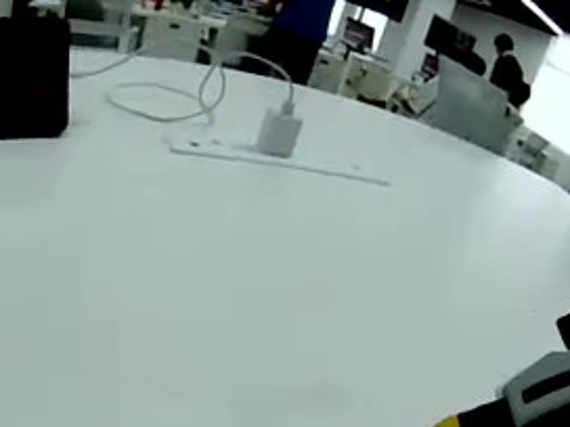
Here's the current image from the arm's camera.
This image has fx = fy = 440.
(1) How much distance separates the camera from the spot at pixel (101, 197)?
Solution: 33.4 cm.
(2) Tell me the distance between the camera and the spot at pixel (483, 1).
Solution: 572.0 cm.
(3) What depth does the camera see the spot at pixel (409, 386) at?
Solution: 25.3 cm.
